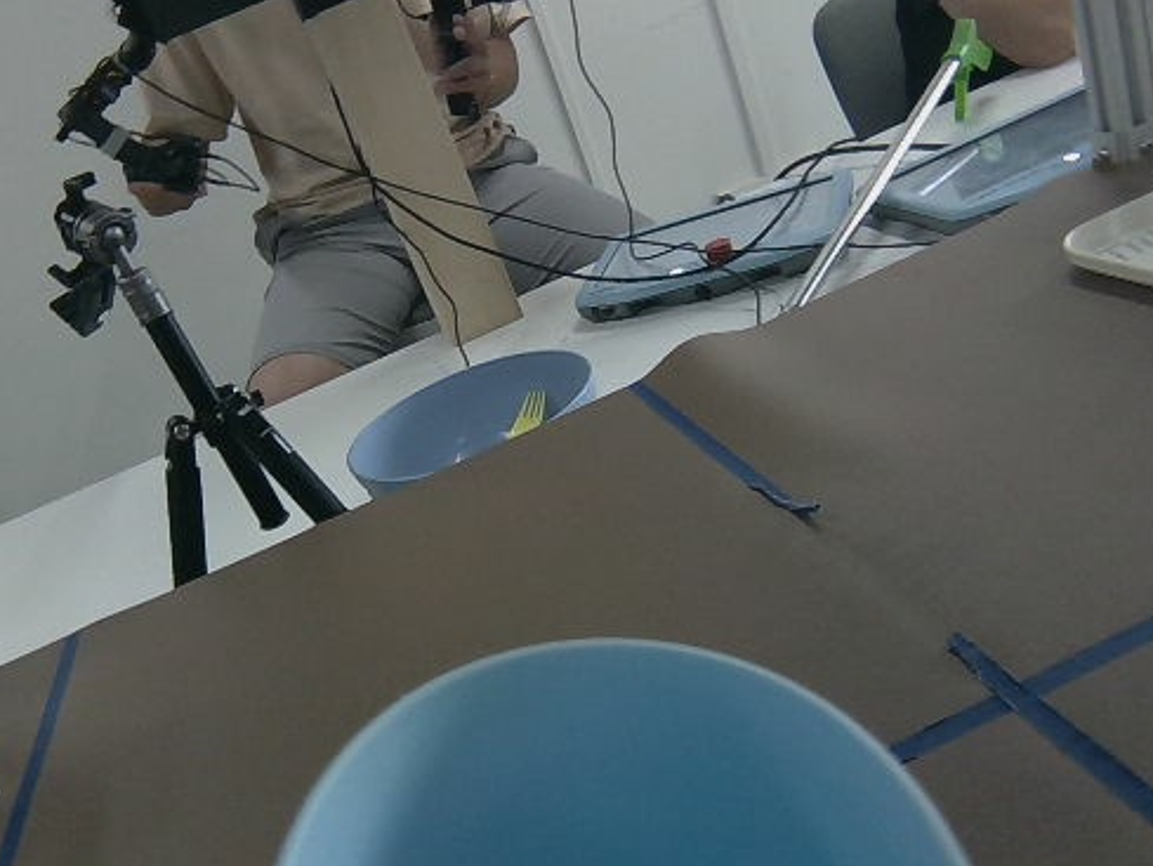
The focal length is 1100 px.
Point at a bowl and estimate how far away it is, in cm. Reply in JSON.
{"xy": [458, 418], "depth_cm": 89.2}
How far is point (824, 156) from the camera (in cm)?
135.6
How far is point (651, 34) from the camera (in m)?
2.52
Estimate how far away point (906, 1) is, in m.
1.64
